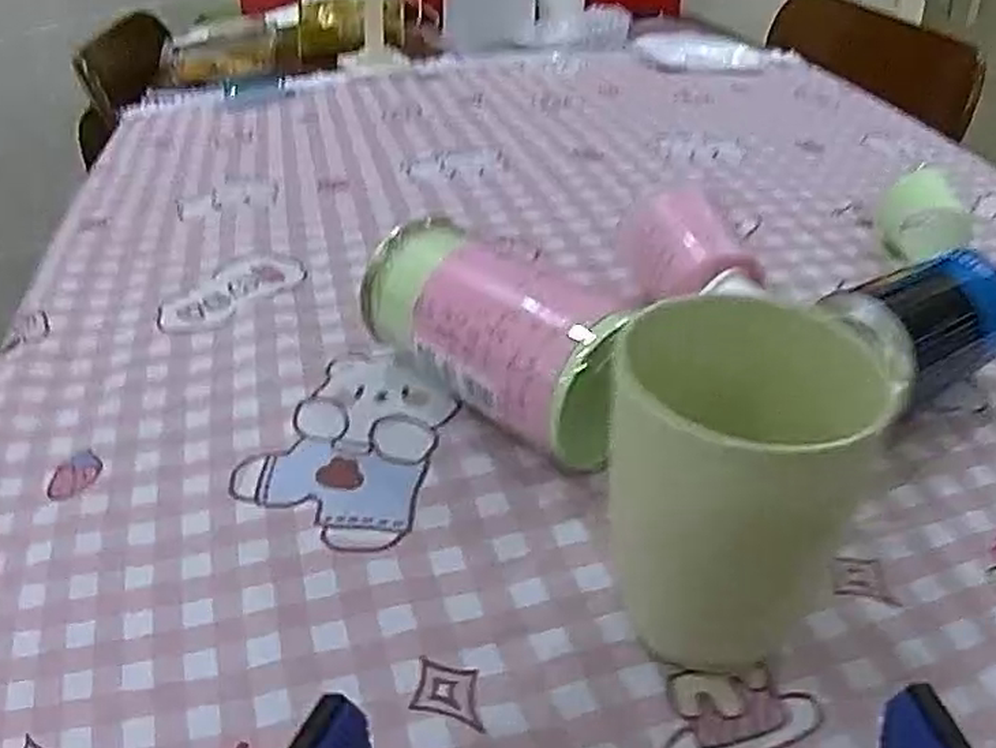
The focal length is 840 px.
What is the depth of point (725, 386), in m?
0.266
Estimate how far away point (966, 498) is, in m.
0.356
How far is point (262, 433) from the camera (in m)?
0.352
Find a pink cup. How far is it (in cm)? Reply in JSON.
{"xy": [678, 245], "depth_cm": 41.4}
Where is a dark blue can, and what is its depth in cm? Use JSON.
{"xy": [936, 318], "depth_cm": 35.8}
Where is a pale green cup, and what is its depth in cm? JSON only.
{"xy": [753, 411], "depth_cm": 27.0}
